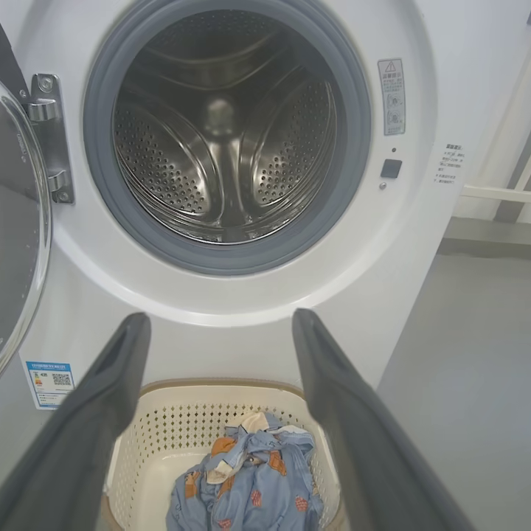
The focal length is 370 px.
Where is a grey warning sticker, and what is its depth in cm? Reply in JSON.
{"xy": [389, 67], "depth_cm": 38.4}
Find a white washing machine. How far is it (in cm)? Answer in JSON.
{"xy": [248, 233], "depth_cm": 51.6}
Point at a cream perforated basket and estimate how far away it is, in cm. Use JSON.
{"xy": [186, 411], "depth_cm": 54.8}
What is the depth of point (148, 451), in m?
0.54
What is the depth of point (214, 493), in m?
0.46
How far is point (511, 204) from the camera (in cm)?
140.4
